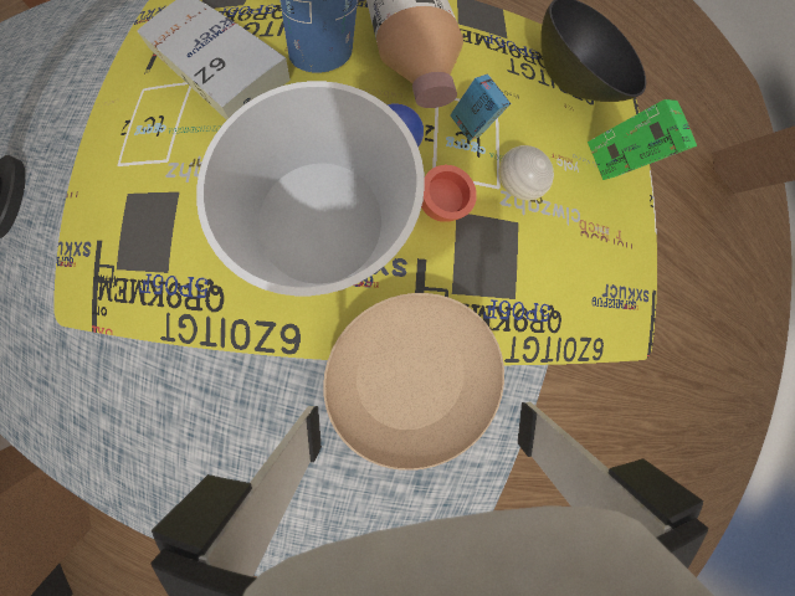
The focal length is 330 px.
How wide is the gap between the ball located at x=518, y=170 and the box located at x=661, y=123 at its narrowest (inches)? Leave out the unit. 3.4
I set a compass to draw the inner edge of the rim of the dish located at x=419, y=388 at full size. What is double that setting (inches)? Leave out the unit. 4.7
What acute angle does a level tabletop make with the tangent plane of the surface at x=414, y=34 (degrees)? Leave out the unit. 41
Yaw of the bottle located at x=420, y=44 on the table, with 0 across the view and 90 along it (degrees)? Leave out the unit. 79
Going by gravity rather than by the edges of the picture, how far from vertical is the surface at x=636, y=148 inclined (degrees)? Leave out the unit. 0
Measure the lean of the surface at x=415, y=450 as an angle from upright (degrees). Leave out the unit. 45
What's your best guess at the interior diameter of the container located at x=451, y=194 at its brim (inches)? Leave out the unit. 1.2
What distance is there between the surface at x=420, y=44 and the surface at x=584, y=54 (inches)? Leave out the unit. 8.9
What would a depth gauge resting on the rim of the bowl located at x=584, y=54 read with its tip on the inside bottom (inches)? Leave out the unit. 2.2
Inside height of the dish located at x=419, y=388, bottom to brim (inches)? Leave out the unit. 0.9
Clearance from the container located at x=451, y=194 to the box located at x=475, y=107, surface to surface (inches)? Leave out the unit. 1.4
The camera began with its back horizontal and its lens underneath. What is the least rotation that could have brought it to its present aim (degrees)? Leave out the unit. 10
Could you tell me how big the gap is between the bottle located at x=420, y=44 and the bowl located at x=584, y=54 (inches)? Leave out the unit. 3.4
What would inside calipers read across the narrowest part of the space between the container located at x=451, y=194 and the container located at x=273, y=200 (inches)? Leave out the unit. 1.0
